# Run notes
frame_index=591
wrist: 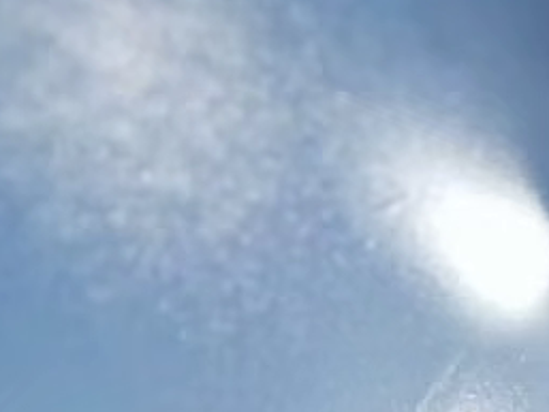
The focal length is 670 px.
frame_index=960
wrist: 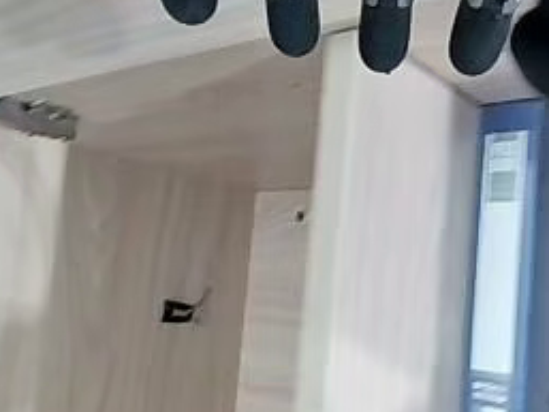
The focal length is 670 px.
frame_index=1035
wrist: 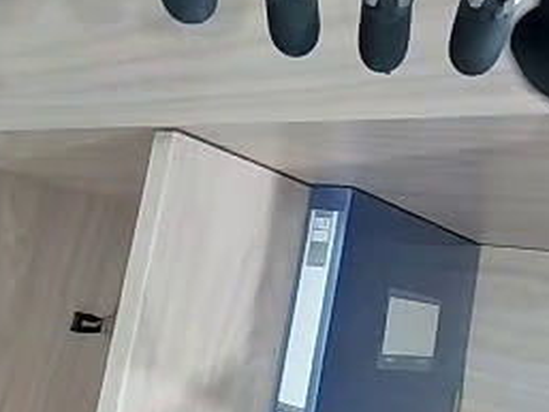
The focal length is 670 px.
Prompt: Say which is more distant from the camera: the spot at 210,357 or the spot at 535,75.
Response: The spot at 210,357

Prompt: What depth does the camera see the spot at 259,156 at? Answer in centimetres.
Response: 38.8cm

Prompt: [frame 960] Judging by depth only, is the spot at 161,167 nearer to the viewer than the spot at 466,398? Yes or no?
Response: No

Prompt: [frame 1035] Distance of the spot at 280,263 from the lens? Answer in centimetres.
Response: 43.0cm

